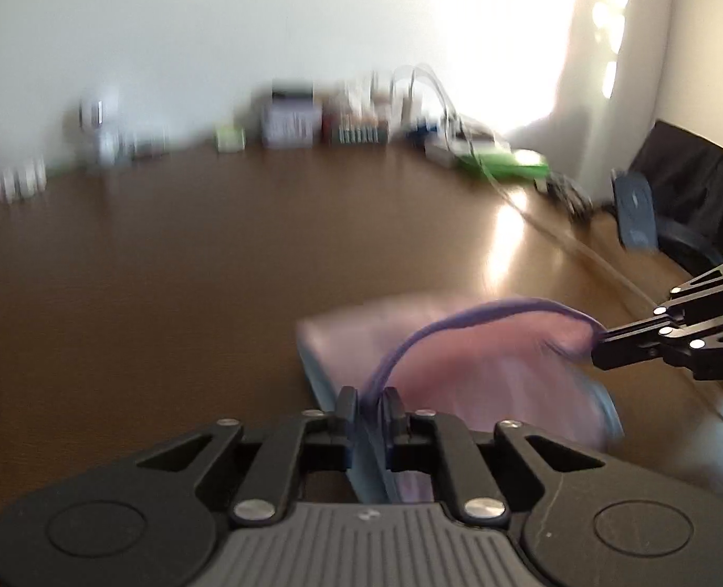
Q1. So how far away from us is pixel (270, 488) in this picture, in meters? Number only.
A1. 0.063

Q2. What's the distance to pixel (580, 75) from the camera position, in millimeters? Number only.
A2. 807

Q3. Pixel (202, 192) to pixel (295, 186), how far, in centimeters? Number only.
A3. 11.5

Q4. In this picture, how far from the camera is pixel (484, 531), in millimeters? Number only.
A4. 52

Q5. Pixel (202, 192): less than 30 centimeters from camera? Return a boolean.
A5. false

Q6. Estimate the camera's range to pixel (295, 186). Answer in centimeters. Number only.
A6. 46.6

